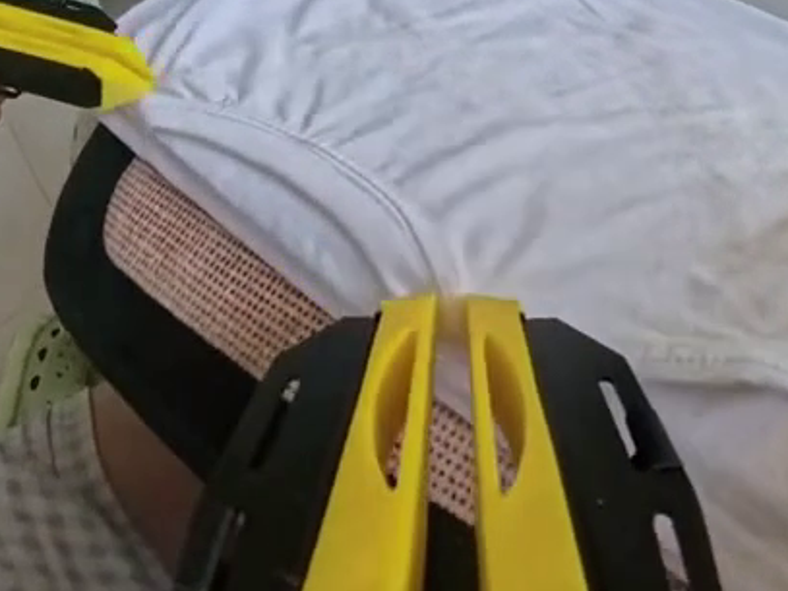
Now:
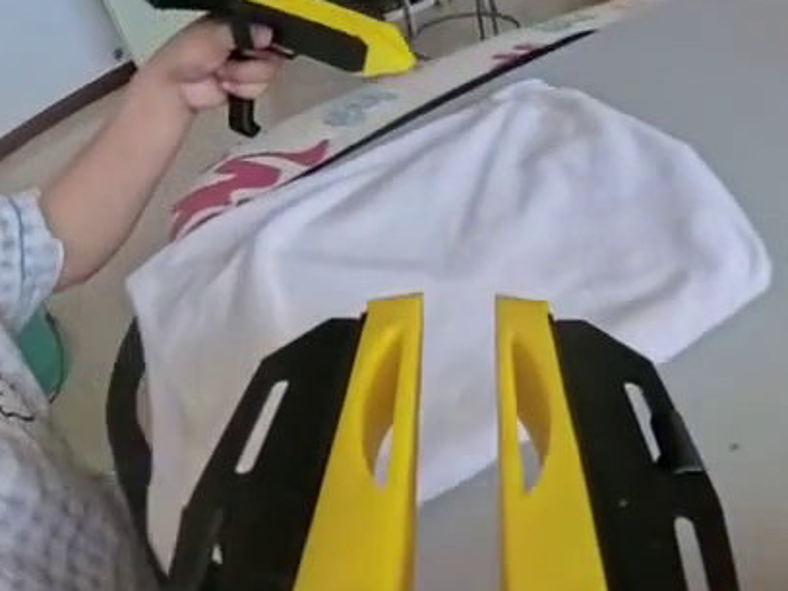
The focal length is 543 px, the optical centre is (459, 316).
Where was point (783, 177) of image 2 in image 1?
[757, 7]
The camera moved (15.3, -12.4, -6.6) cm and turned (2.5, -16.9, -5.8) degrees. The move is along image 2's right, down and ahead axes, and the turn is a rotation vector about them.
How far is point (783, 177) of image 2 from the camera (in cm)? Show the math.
In image 1: (757, 7)
Lens distortion: too large to triangulate
Depth by eye ≈ 39.4 cm
